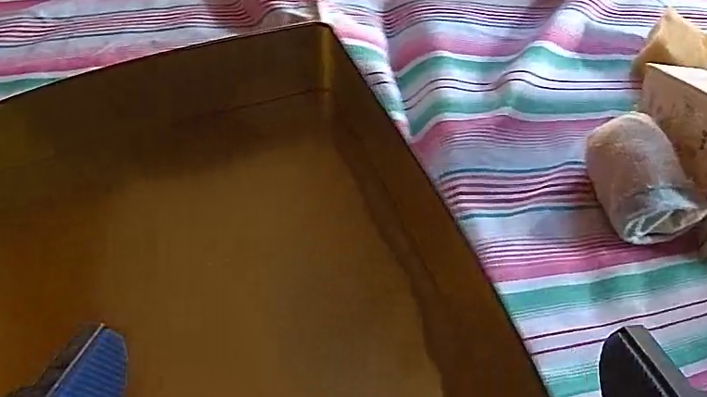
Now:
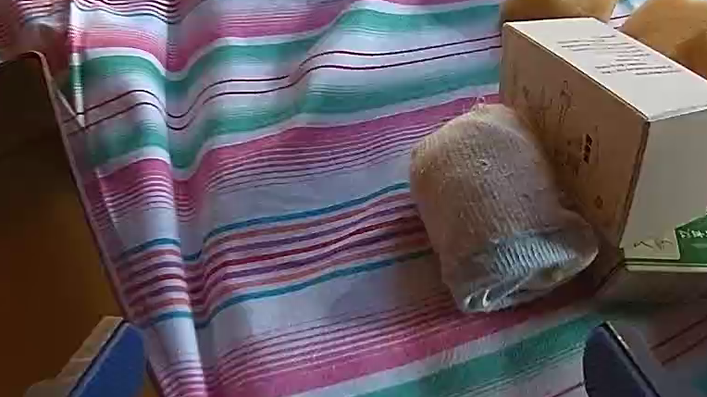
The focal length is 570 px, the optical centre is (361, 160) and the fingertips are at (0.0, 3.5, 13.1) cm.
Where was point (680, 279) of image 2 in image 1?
out of view
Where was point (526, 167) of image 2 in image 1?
[665, 147]
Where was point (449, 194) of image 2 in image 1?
[619, 157]
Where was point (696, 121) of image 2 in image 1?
out of view
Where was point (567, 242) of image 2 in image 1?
[691, 198]
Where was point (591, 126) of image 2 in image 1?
out of view
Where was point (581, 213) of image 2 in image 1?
[697, 183]
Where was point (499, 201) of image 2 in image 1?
[651, 163]
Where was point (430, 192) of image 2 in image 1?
[604, 157]
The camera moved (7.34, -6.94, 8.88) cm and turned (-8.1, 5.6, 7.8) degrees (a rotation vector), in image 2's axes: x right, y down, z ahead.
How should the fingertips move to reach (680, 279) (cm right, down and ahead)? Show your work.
Match in image 1: out of view, so can't triangulate
Depth ≈ 19.4 cm
Right of the camera ≈ 12.5 cm
Down from the camera ≈ 4.7 cm
From the fingertips = (right, down, depth) - fingertips = (12.5, 4.7, 19.4) - (0.0, 3.5, 13.1) = (12.5, 1.2, 6.3) cm
Between the fingers? no
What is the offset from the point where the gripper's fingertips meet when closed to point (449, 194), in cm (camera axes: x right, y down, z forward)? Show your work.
Match in image 1: (619, 157)
Lens distortion: large, but it has little effect on this depth
Without the rotation = (619, 157) rotated by (8.1, -5.6, -7.8) degrees = (550, 47)
Disparity in y = 47 - 194 = -147 px
Pixels from centre = 47 - 160 = -113 px
Depth = (focal length · move down - pixels from centre · move ahead) / disparity = (570 · (-6.94) - (-113) · 8.88) / (-147) = (-3955.8 - (-1003.44)) / (-147) = -2952.36 / (-147) = 20.1 cm
Right of the camera = (x - centre x) · depth / focal length = (449 - 361) · 20.1 / 570 = 3.1 cm
Down from the camera = (y - centre y) · depth / focal length = (194 - 160) · 20.1 / 570 = 1.2 cm
From the fingertips = (right, down, depth) - fingertips = (3.1, 1.2, 20.1) - (0.0, 3.5, 13.1) = (3.1, -2.3, 7.0) cm
Between the fingers? no
